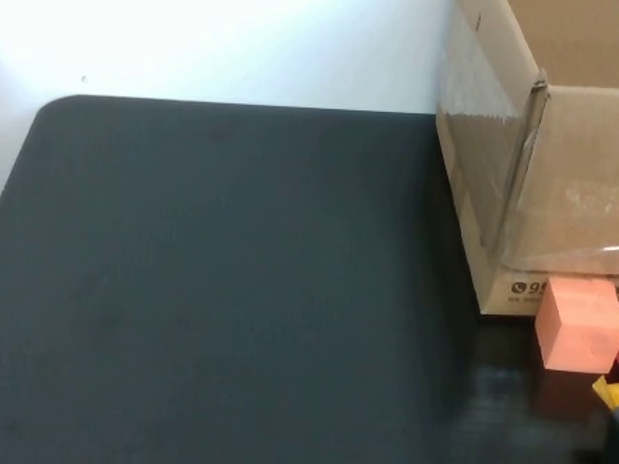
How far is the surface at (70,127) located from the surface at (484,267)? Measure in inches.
Roughly 12 in.

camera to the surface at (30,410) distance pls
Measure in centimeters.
Roughly 40 cm.

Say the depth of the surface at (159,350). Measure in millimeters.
Roughly 439 mm.

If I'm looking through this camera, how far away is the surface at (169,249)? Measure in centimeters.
Roughly 50 cm.

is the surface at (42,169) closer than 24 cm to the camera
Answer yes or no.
No.

